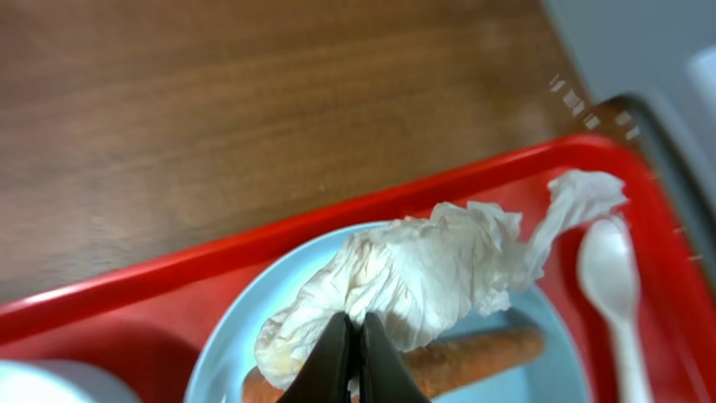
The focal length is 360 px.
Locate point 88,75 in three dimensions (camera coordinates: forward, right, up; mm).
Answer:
(185, -139, 66)

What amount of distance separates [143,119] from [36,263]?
8.4 cm

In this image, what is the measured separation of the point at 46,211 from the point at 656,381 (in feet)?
1.079

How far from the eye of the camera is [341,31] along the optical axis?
21.0 centimetres

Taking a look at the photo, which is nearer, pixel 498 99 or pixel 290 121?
pixel 290 121

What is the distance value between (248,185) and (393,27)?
4.94 inches

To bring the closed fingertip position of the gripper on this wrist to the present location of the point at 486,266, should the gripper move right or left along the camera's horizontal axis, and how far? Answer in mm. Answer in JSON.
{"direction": "right", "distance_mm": 41}

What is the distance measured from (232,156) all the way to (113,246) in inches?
2.79

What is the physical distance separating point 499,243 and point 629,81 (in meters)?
0.159

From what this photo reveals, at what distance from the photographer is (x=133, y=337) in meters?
0.166

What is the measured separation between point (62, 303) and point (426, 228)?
0.523 ft

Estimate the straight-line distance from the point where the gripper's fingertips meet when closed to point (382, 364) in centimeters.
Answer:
3.0

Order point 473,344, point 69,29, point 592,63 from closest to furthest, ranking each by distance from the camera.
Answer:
point 473,344, point 69,29, point 592,63

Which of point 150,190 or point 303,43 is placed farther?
point 303,43

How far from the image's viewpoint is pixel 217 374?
15.7cm

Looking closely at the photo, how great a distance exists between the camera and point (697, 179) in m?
0.189

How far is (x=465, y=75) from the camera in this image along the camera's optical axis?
0.710 feet

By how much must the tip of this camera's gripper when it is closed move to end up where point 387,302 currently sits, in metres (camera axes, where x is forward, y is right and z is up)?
(0.012, 0.010, 0.004)

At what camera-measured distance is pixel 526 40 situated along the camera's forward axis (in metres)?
0.227

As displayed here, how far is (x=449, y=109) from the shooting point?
0.692ft

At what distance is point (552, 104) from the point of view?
22.2 cm

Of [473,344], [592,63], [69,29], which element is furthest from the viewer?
[592,63]

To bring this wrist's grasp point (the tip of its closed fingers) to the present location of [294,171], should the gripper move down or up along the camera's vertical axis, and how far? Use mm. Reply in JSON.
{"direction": "up", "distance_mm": 50}

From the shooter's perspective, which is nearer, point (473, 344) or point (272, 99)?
point (473, 344)

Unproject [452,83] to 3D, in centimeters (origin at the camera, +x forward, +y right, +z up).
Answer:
(21.4, 5.6, 7.1)

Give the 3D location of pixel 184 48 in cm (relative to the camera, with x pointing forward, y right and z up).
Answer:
(19.5, -9.4, 8.3)

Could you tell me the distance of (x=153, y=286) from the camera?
166mm
